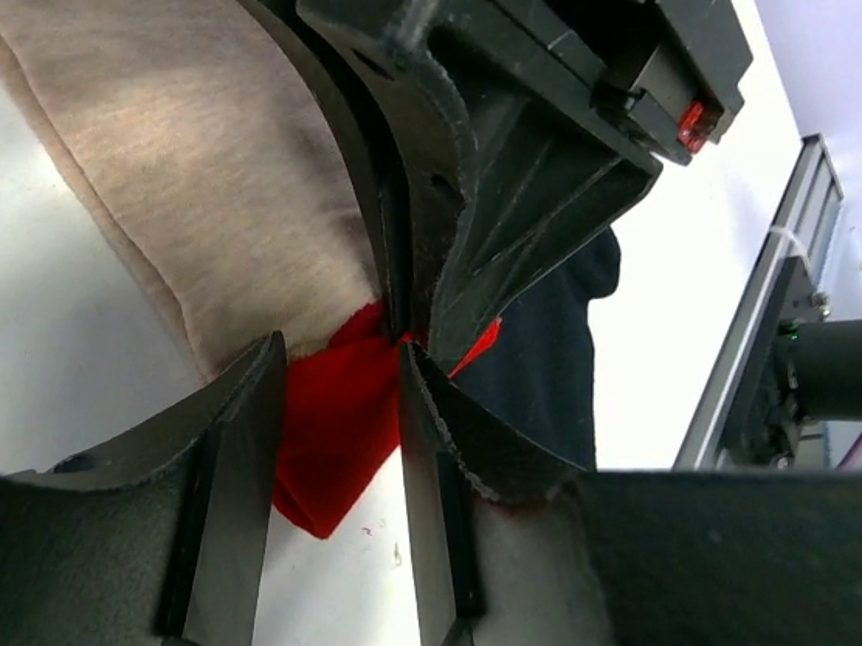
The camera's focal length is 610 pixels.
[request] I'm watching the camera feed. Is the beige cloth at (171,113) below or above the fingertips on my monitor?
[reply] above
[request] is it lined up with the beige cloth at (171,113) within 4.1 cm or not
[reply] no
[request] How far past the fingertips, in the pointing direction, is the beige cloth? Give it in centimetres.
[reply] 4.6 cm
